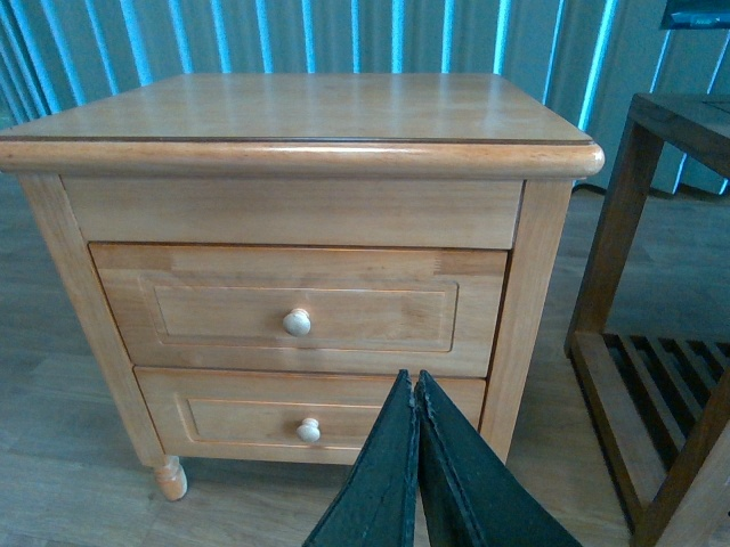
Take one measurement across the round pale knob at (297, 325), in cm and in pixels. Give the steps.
Physical size ≈ 2.7 cm
Opposite edges: (297, 308), (297, 336)
Size in pixels = 336 - 308 = 28 px
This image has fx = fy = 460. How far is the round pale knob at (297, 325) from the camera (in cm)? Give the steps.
Distance = focal length × physical size / size in pixels = 460 × 2.7 / 28 = 44.4 cm
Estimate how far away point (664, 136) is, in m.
0.54
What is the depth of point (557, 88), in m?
1.42
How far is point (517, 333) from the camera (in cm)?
42.3
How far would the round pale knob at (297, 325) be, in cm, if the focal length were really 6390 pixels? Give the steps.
Distance = focal length × physical size / size in pixels = 6390 × 2.7 / 28 = 616.2 cm
